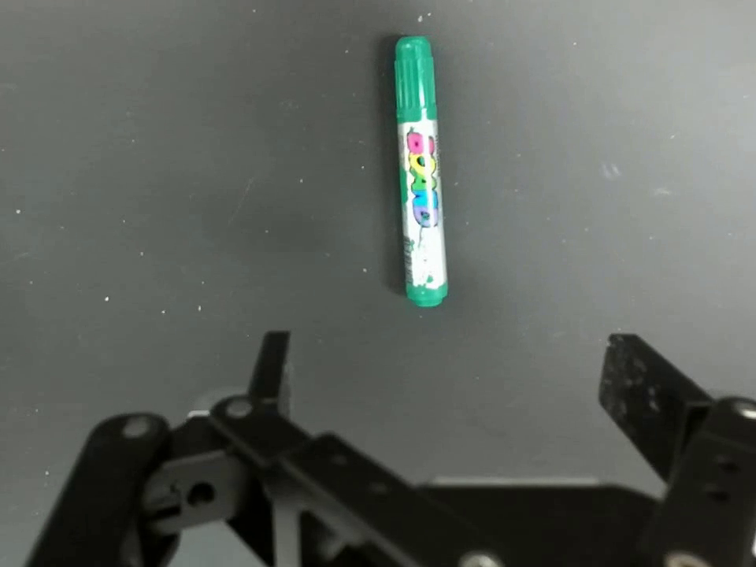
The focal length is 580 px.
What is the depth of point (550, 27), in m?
0.250
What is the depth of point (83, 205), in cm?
27.1
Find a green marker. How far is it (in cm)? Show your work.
Pixel: (415, 64)
Edge pixels: (413, 36), (427, 306)
Span in pixels = √((427 − 413)² + (306 − 36)²) = 270 px
Actual span ≈ 11.8 cm
Distance from the camera = focal length × actual span / span in pixels = 580 × 11.8 / 270 = 25.3 cm
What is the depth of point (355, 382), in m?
0.311
